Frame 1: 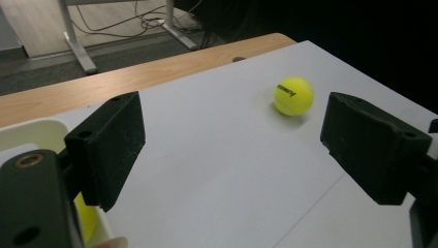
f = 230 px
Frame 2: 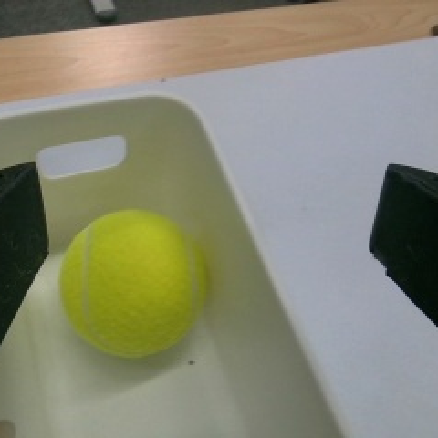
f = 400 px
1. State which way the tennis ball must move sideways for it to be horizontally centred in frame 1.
Left.
